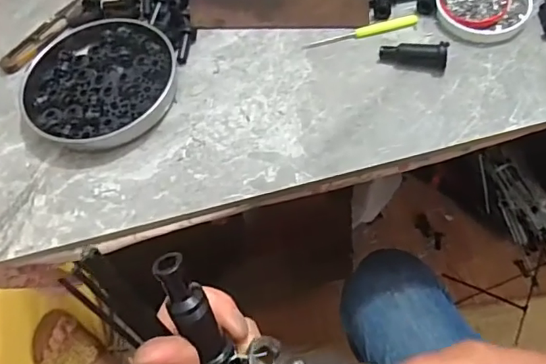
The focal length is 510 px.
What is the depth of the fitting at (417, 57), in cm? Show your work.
Edges: (379, 50), (447, 58)
Actual size across the view ≈ 6.4 cm
Size in the image = √((447 - 379)² + (58 - 50)²) = 68 px
Distance from the camera = focal length · actual size / size in the image = 510 · 6.4 / 68 = 48.0 cm
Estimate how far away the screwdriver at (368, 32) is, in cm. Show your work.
Edges: (305, 45), (418, 19)
Actual size across the view ≈ 11.4 cm
Size in the image = √((418 - 305)² + (45 - 19)²) = 116 px
Distance from the camera = focal length · actual size / size in the image = 510 · 11.4 / 116 = 50.1 cm
